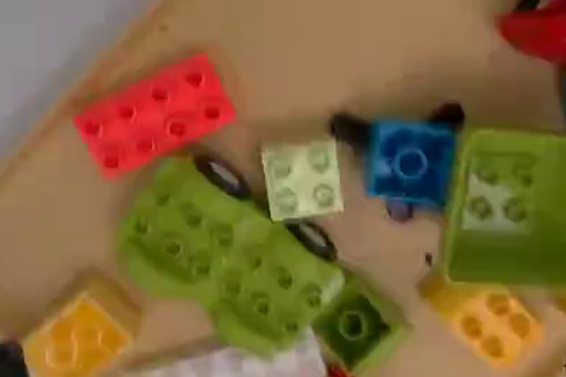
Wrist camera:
(1) Which way must the yellow block at pixel (486, 317) move to reach the red block at pixel (181, 103), left or right?
Solution: left
(2) Measured from the camera's view, what's the offset of the yellow brick at pixel (79, 343) from the yellow block at pixel (486, 317) in left/right, up/down and forward/back?
Solution: left 19.0 cm; down 1.0 cm; back 0.7 cm
(3) Which way does the yellow block at pixel (486, 317) have to go in the picture to reach the red block at pixel (181, 103)? Up or down?
Solution: up
